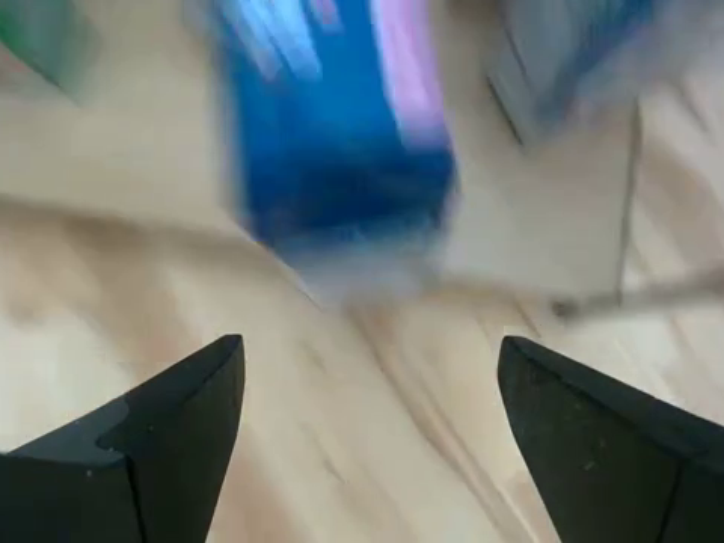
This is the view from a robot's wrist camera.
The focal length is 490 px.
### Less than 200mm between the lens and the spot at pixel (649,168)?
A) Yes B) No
B

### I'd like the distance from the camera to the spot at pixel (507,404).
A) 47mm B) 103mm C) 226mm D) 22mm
B

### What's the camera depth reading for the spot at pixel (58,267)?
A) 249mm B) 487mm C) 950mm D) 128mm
A

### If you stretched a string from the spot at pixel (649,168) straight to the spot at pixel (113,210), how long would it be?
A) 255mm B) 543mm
A

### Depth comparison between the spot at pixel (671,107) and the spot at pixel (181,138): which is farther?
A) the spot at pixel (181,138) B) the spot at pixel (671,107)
B

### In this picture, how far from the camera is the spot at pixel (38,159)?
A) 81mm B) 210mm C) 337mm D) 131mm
B

